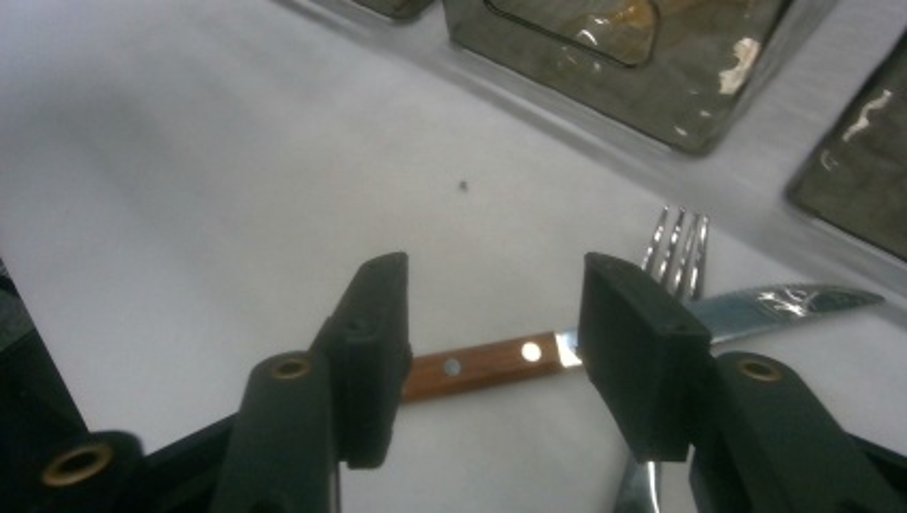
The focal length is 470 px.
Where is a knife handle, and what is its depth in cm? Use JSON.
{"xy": [501, 362], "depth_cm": 15.7}
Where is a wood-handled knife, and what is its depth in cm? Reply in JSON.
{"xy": [739, 315], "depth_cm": 15.8}
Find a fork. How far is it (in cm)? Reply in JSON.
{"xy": [672, 263], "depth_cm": 17.5}
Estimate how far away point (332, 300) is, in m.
0.187
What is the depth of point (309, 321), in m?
0.184
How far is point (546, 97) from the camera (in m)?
0.225
